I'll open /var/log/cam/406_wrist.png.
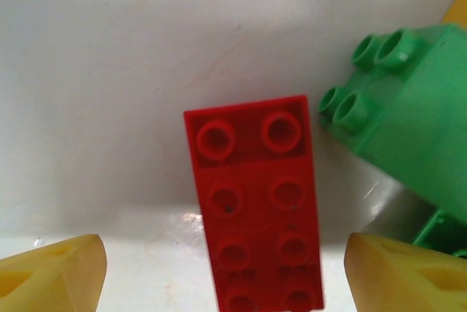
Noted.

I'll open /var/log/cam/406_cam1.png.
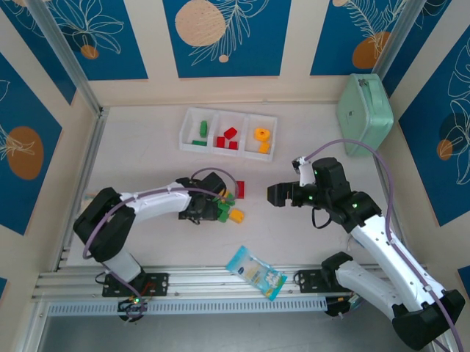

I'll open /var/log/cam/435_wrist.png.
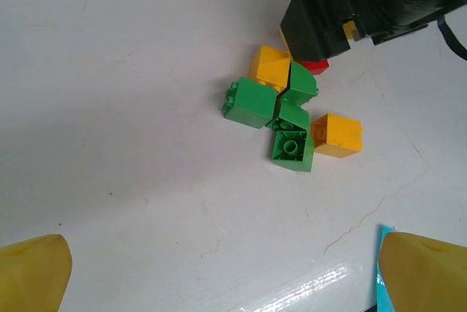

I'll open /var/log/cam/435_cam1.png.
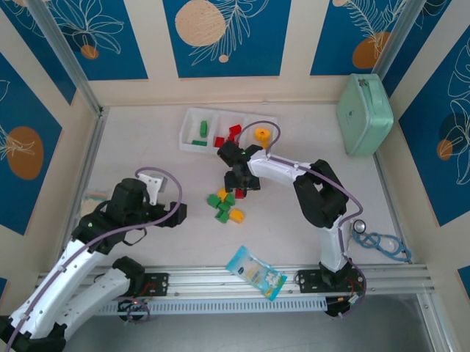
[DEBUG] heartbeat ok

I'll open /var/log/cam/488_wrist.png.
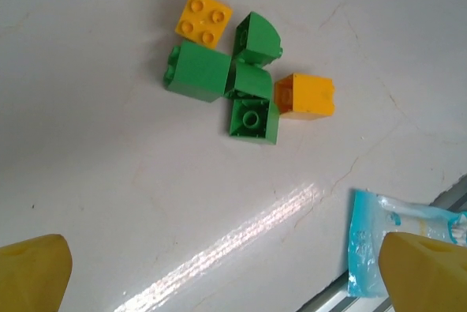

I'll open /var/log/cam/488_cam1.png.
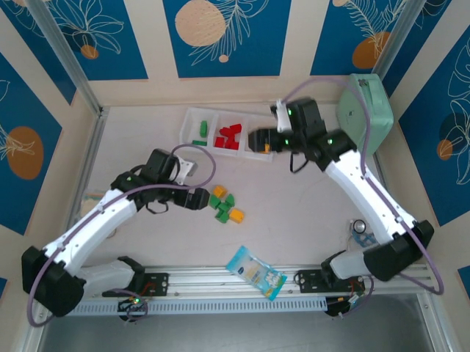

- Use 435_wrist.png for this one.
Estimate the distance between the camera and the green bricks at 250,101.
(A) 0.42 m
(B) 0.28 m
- (B) 0.28 m
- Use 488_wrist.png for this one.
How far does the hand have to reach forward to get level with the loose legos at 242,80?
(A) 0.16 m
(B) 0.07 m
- (A) 0.16 m
